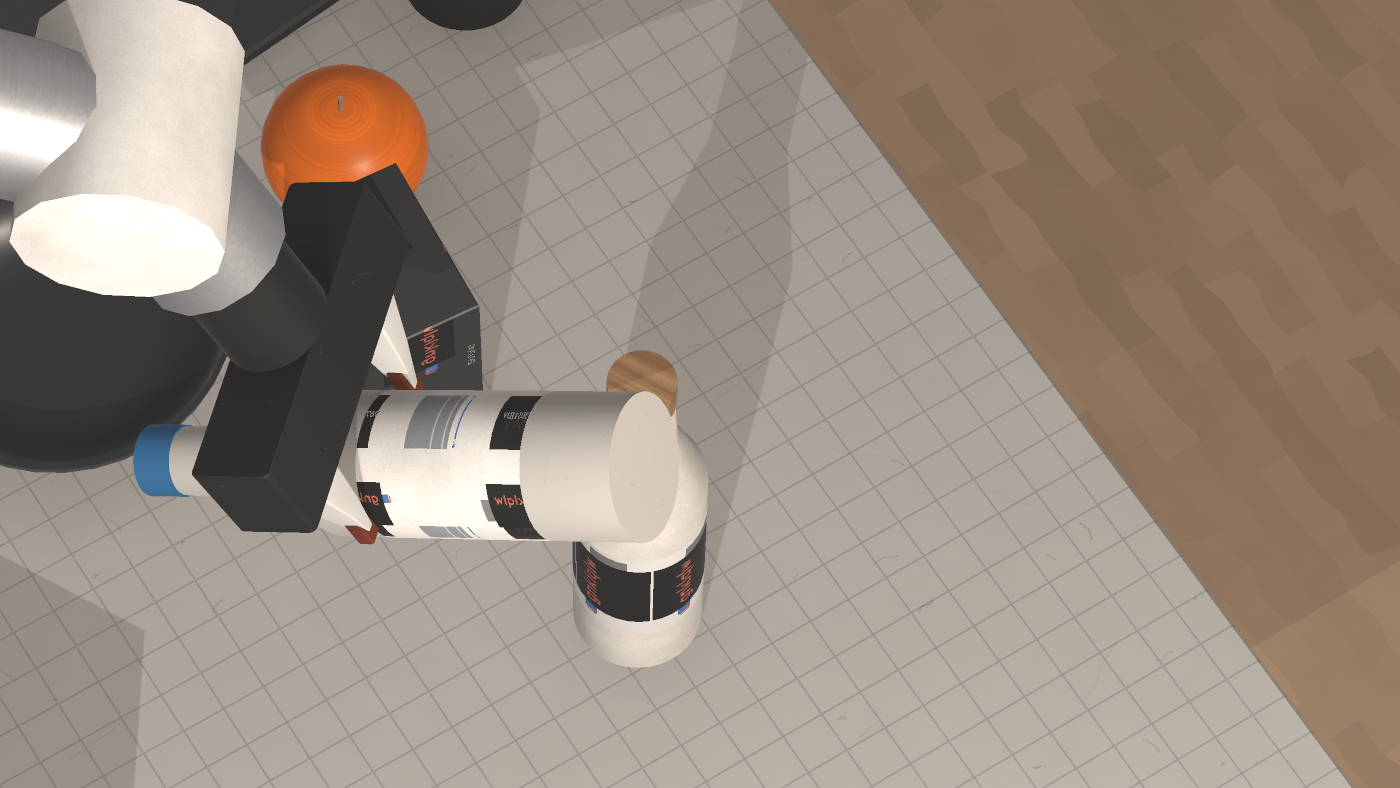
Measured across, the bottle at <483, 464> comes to 0.2 feet.
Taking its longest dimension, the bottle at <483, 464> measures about 0.4 feet.
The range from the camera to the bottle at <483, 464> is 6.6 feet.
